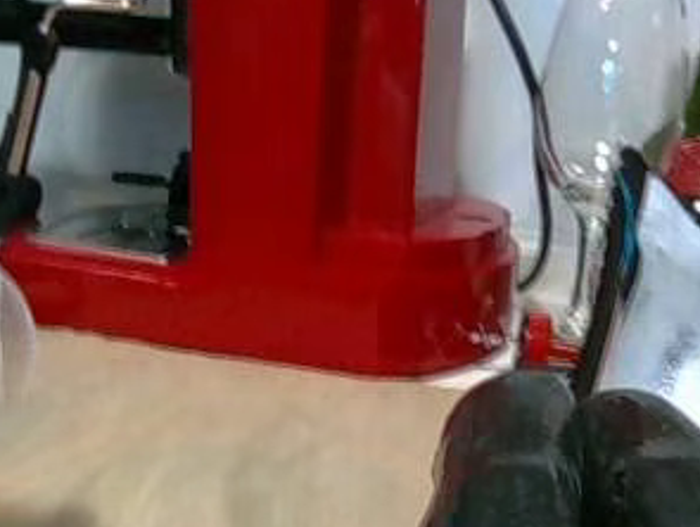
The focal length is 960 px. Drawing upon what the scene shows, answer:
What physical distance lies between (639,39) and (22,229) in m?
0.343

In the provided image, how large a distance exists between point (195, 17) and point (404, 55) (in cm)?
9.7

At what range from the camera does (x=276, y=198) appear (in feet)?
1.510

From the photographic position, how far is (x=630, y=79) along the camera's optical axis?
1.610 ft

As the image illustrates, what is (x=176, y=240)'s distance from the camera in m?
0.550

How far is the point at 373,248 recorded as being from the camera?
45.5 cm

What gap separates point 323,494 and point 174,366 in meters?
0.159

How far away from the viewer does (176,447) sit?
361mm

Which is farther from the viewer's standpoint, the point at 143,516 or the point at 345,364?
the point at 345,364

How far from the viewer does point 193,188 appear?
47.7 cm

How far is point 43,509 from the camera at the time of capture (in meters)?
0.303

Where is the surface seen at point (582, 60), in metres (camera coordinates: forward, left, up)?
(0.491, -0.120, 0.105)

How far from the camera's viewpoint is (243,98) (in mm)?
460

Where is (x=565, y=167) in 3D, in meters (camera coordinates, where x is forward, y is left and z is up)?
(0.508, -0.115, 0.052)

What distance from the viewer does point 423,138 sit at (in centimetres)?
49.6

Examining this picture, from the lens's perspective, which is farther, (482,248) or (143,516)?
(482,248)

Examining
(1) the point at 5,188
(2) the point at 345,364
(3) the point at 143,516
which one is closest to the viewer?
(3) the point at 143,516

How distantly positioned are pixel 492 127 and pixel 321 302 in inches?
8.37

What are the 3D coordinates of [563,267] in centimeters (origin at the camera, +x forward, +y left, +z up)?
(55.1, -12.4, -0.2)

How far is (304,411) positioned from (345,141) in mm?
137

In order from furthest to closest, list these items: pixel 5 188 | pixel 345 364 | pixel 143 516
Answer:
pixel 5 188 → pixel 345 364 → pixel 143 516

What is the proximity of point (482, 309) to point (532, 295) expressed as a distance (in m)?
0.068
